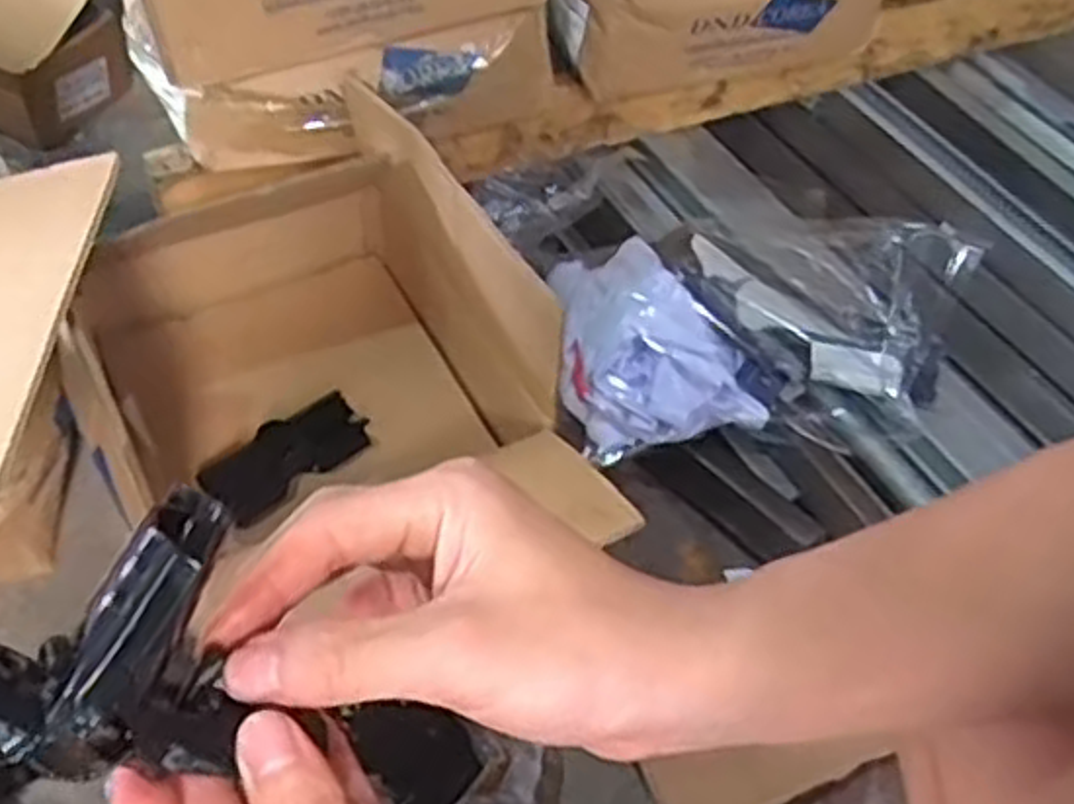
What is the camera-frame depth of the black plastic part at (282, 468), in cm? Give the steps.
Opposite edges: (215, 501), (354, 409)
Real size parallel to the image plane ~ 13.3 cm
Size in pixels = sqrt((354 - 215)**2 + (501 - 409)**2) = 167 px
Focal length ~ 1100 px
Distance = focal length * real size / size in pixels = 1100 * 13.3 / 167 = 87.6 cm
